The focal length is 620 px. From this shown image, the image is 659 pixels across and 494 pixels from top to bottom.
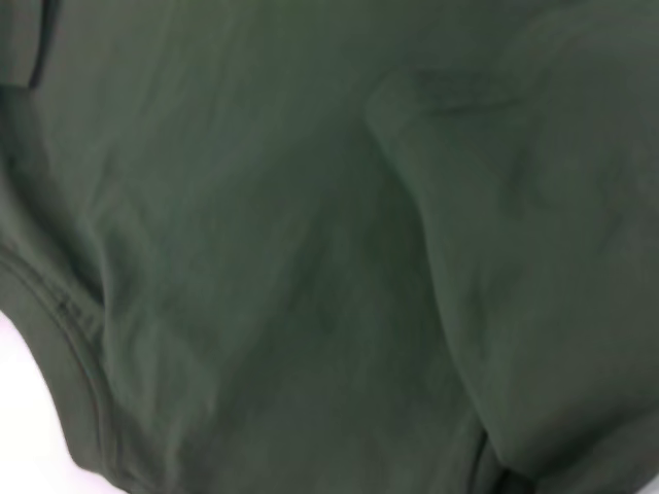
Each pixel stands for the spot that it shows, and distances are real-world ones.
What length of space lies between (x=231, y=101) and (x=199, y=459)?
15.4cm

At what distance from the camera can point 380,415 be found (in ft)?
0.748

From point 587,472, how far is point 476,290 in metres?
0.067

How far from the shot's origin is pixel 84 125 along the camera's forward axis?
1.060ft

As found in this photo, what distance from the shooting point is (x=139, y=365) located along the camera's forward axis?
0.909 feet

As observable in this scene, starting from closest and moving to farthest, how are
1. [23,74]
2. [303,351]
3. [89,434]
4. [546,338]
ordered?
[546,338]
[303,351]
[89,434]
[23,74]

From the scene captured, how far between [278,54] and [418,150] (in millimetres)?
83

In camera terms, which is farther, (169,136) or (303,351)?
(169,136)

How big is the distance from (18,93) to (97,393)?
0.182 metres

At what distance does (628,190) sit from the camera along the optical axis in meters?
0.200

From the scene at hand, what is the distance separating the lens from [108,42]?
326 millimetres

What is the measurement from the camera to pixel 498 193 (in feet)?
0.712

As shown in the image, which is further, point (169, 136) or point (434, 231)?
point (169, 136)

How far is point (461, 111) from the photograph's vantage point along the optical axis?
22.8 centimetres

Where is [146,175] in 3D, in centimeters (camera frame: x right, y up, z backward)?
(-8.9, 3.5, -29.7)

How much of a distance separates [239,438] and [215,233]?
0.086 m

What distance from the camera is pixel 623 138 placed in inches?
7.91

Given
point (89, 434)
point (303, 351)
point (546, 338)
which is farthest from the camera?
point (89, 434)

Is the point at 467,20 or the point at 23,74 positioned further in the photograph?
the point at 23,74

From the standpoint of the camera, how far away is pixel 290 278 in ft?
0.816

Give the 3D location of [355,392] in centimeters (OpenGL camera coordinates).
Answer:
(0.8, -5.4, -23.2)

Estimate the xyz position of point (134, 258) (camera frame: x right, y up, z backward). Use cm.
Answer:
(-9.3, -0.5, -29.0)
